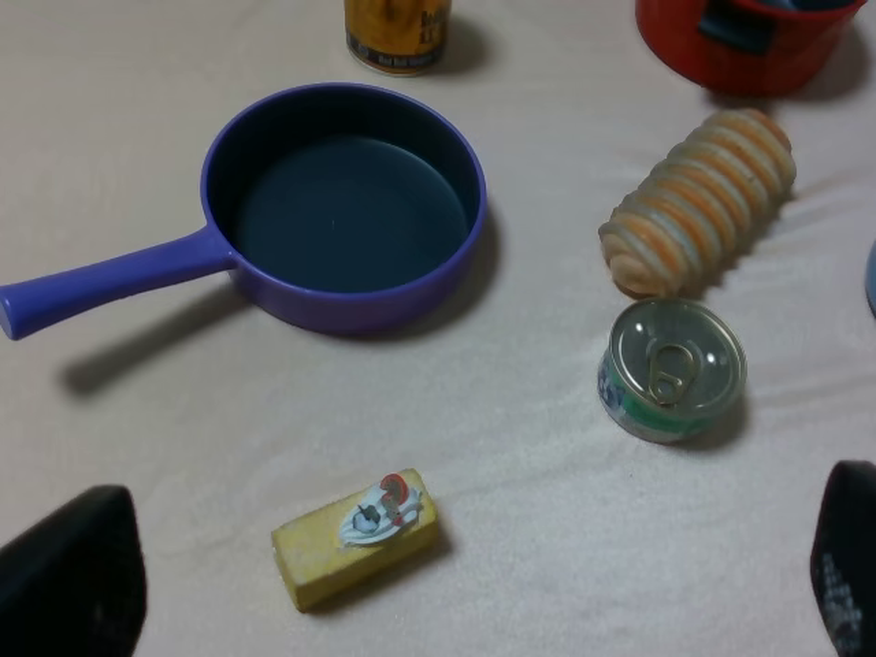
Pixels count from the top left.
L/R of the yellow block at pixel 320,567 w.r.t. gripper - Left
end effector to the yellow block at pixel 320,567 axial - 16.0 cm
